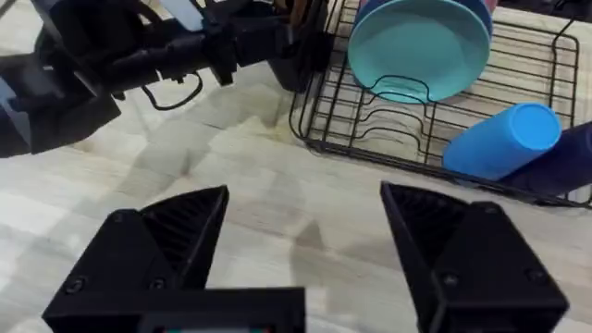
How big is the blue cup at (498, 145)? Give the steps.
Actual span ≈ 13.5 cm
Endpoints: (453, 170), (555, 114)
Span in the image = √((555 - 453)² + (170 - 114)²) = 116 px
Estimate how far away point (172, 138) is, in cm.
53.2
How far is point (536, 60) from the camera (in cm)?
53.6
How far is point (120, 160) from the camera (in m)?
0.53
